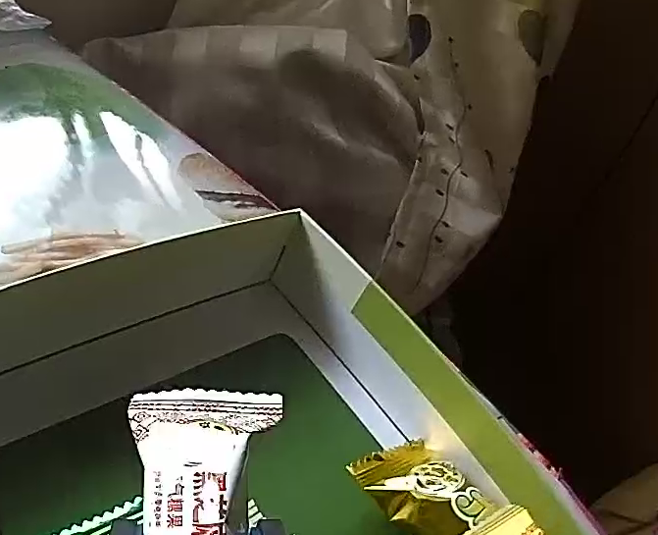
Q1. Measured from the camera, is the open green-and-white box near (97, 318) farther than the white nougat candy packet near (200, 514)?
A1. yes

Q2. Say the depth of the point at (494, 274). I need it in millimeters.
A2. about 834 mm

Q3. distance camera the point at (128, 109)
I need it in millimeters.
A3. about 305 mm

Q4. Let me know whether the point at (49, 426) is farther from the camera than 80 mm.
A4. yes

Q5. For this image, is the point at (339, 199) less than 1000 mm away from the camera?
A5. yes

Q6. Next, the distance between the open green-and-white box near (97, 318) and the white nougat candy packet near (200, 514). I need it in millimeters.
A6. about 86 mm

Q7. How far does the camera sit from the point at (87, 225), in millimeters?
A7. about 225 mm

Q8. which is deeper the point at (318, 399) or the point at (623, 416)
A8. the point at (623, 416)

